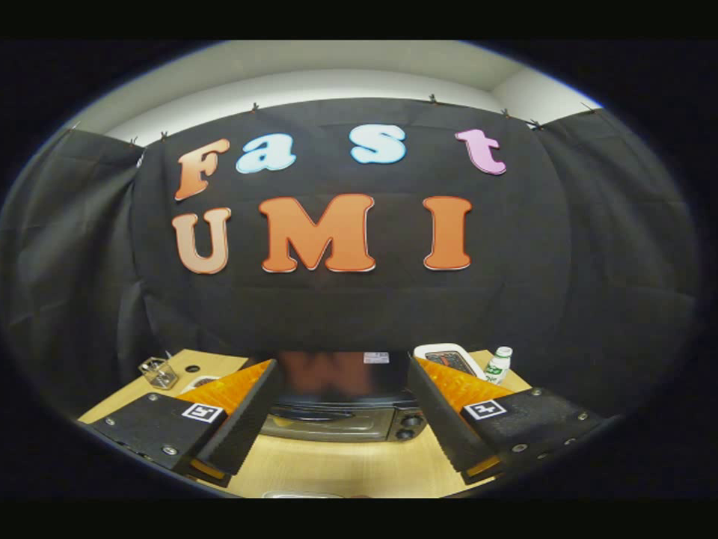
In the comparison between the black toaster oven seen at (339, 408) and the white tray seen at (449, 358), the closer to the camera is the black toaster oven.
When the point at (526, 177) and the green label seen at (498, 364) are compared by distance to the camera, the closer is the green label seen at (498, 364).
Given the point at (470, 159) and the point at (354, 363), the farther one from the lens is the point at (470, 159).
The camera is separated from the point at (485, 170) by 75.5 centimeters.
